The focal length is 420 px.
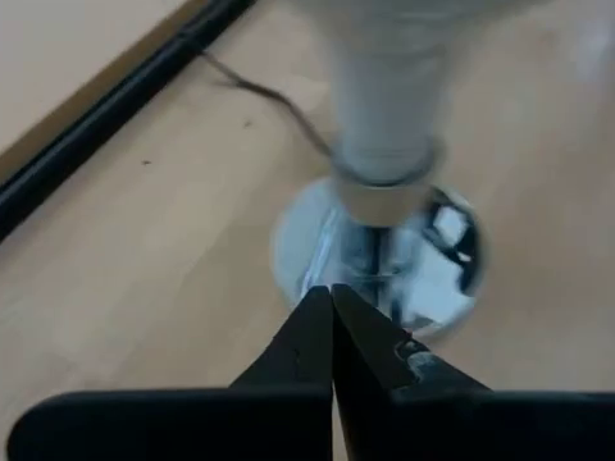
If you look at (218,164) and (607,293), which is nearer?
(607,293)

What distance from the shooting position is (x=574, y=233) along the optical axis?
20.7cm

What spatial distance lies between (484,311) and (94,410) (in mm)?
183

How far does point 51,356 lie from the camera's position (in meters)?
0.195

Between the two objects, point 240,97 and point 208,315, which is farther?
point 240,97

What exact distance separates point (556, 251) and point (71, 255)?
0.847 feet

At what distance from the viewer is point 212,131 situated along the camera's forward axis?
0.290m

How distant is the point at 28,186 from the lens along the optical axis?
24.8 cm

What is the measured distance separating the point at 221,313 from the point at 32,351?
0.313ft

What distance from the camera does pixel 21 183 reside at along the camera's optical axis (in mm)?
249

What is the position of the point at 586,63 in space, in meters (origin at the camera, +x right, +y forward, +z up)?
(0.184, 0.278, 0.110)

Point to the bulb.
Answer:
(385,88)

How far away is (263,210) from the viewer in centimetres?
23.9

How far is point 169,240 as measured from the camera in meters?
0.234

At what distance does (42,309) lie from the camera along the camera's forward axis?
0.213 meters

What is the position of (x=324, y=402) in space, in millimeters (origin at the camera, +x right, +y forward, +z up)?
(1, 35, -15)

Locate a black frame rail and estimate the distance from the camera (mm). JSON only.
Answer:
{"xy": [48, 167], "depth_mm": 257}

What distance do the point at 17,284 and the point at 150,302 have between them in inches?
3.30

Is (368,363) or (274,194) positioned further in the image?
(274,194)
